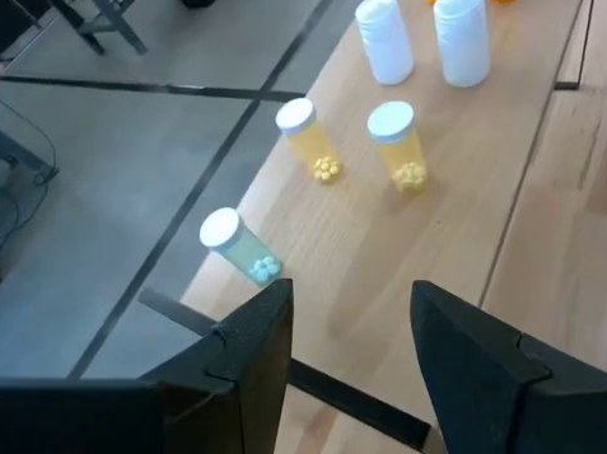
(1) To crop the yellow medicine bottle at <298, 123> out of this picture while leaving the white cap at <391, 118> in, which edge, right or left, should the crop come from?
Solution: Left.
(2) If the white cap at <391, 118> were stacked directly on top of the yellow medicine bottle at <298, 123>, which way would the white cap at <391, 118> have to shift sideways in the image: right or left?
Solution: Left.
